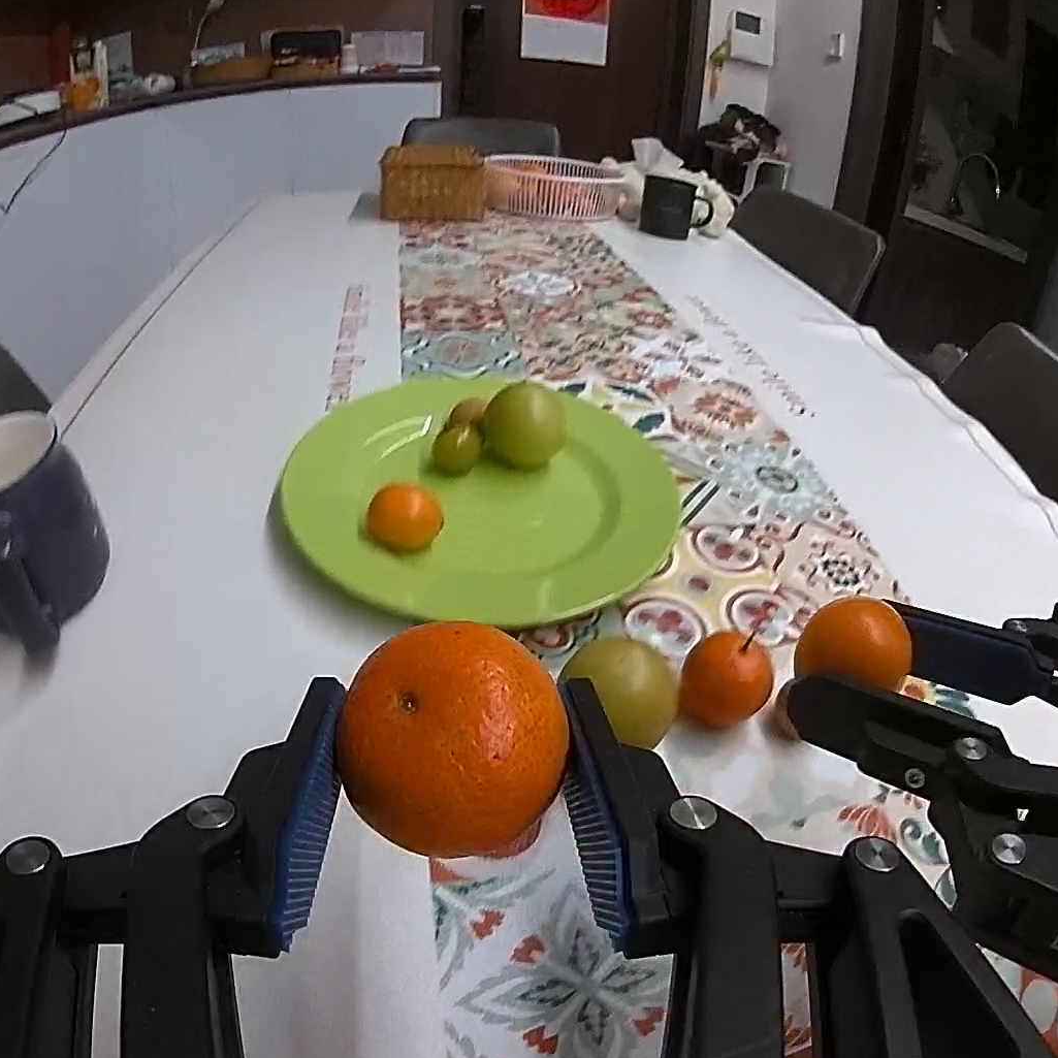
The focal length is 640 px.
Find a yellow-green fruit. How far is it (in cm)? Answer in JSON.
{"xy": [632, 677], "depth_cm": 22.0}
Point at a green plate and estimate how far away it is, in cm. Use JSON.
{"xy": [535, 546], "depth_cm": 33.0}
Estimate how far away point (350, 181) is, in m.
1.770
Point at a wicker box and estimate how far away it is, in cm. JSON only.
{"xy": [437, 183], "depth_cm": 84.7}
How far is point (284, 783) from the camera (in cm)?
8.5
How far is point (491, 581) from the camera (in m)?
0.302
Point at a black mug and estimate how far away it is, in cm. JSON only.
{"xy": [19, 523], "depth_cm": 23.8}
